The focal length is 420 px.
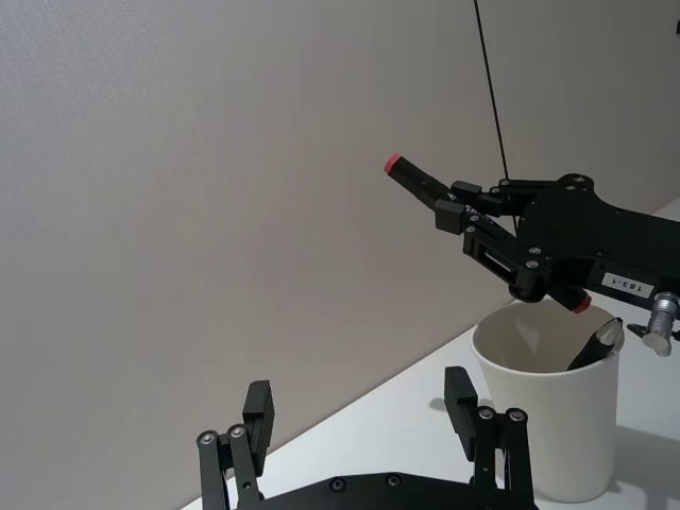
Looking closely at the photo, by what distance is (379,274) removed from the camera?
428mm

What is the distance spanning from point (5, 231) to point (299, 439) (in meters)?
0.298

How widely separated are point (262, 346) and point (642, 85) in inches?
24.67

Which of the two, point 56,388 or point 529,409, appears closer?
point 529,409

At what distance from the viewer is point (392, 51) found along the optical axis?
401 millimetres

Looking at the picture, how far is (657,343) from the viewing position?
6.98 inches

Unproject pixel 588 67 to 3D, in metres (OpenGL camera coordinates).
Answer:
(0.316, 0.233, -0.532)

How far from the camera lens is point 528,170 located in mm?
510

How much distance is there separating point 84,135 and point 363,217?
24.0 cm

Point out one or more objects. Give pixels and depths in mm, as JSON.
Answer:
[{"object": "cup", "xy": [550, 430], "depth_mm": 252}]

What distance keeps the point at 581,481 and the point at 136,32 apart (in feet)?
1.418

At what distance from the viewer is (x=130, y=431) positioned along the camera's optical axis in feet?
1.090

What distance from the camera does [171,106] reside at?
1.040 ft

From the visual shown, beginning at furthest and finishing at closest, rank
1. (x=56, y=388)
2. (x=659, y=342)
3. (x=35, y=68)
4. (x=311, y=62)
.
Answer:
(x=311, y=62) > (x=56, y=388) > (x=35, y=68) > (x=659, y=342)

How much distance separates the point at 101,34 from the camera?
289mm

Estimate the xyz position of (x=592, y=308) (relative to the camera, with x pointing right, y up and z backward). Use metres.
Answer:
(0.164, -0.039, -0.272)

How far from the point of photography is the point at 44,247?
0.949 feet
